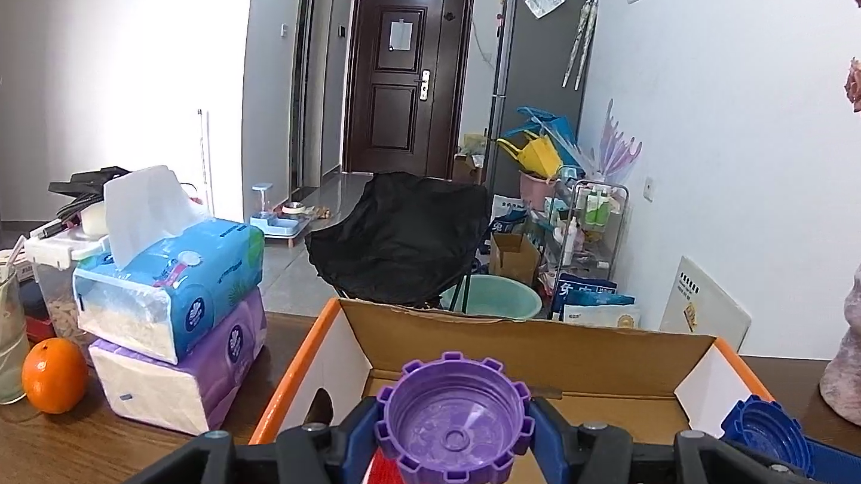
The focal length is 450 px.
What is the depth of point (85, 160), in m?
2.18
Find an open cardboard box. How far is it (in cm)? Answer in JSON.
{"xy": [536, 345], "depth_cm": 34.8}
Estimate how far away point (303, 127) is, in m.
3.32
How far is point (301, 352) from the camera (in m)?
0.26
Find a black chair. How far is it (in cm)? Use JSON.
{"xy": [399, 240], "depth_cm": 157.4}
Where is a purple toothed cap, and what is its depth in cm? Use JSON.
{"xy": [456, 428], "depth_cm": 14.8}
